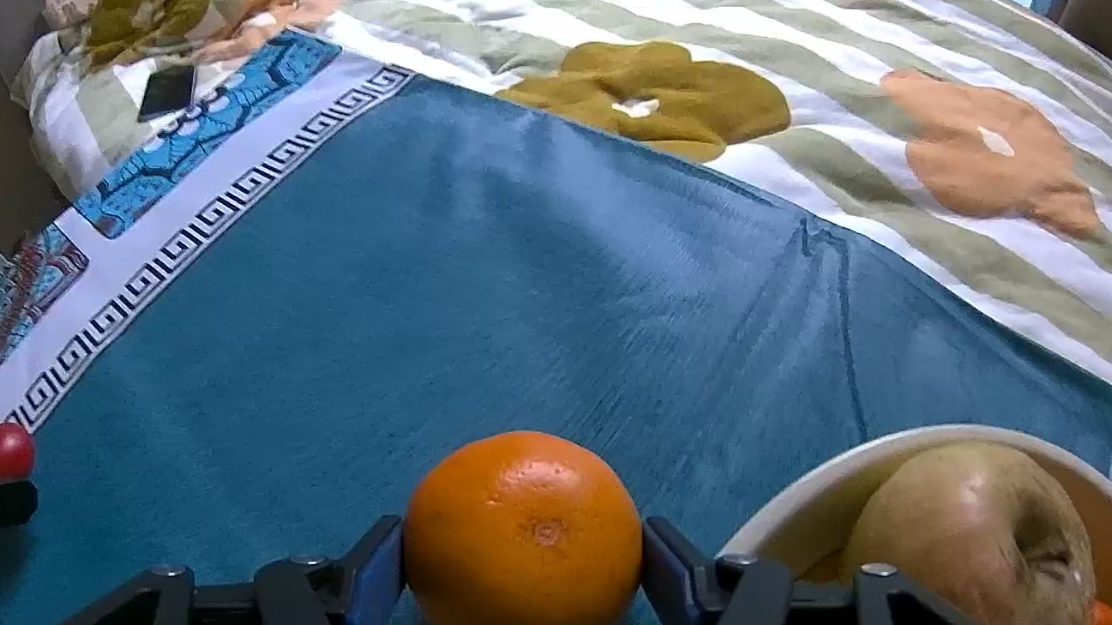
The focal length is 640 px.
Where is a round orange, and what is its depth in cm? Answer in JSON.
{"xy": [521, 530], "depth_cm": 11.9}
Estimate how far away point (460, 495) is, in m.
0.12
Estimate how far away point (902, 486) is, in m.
0.14
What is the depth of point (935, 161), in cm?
53.0
